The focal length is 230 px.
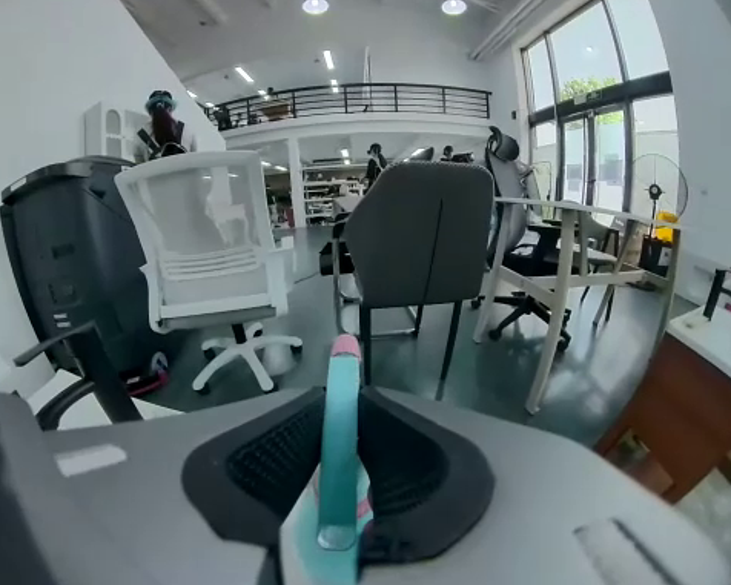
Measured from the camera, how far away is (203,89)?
11.428 feet

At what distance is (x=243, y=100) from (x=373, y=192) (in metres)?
6.147

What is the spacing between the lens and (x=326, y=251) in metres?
1.265

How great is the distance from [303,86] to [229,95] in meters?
1.828

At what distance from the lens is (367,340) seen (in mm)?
809

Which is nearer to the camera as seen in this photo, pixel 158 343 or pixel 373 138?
pixel 158 343

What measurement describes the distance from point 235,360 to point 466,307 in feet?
4.692

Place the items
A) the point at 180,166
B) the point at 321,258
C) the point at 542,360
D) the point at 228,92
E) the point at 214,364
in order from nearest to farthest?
1. the point at 180,166
2. the point at 542,360
3. the point at 214,364
4. the point at 321,258
5. the point at 228,92

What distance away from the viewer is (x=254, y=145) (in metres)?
4.468

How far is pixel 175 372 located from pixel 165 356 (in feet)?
0.331

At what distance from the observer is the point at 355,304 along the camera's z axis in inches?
64.32

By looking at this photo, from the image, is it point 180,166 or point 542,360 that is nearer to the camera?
point 180,166

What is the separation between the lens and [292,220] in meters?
4.979

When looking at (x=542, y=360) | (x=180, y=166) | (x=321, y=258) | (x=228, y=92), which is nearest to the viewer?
(x=180, y=166)

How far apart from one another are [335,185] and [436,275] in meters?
4.798

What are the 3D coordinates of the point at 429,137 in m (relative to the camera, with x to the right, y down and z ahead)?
(1.495, -3.425, 4.465)

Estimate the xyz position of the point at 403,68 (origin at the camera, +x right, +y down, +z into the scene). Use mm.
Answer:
(943, -4795, 3694)

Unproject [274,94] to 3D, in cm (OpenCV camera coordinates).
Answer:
(-203.7, -458.7, 398.5)

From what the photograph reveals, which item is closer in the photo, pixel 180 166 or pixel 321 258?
pixel 180 166

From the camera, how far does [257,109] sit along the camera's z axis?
13.479 feet

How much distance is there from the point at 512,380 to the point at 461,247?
2.260ft

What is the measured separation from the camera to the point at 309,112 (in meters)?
4.380

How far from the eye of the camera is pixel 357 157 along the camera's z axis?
16.615ft
